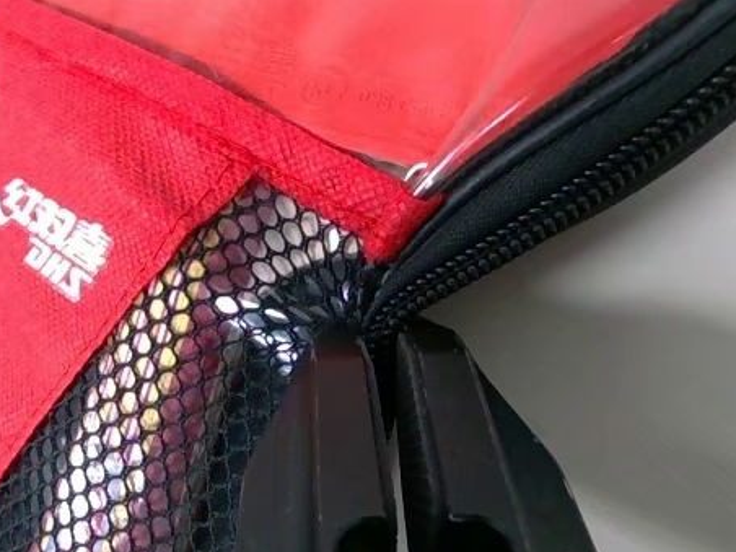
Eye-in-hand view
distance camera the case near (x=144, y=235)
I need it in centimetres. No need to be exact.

That's 11 centimetres.

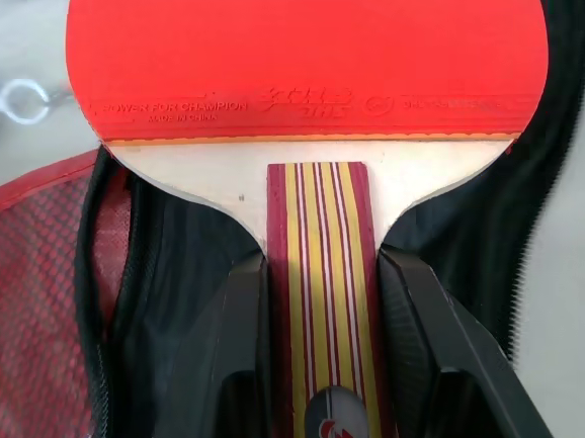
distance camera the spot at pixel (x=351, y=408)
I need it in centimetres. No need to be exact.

That's 7 centimetres.

